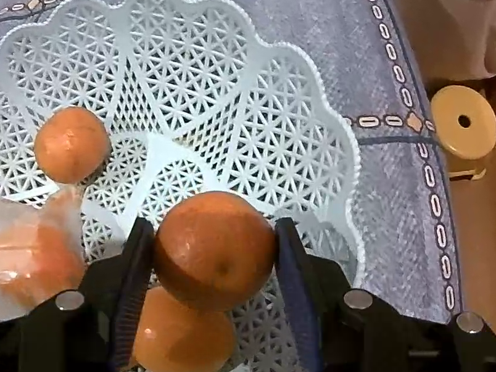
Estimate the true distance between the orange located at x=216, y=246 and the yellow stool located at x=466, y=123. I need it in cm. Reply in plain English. roughly 89.0cm
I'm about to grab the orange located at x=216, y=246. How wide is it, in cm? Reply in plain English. Close to 3.7cm.
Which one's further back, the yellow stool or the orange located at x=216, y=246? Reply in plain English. I think the yellow stool.
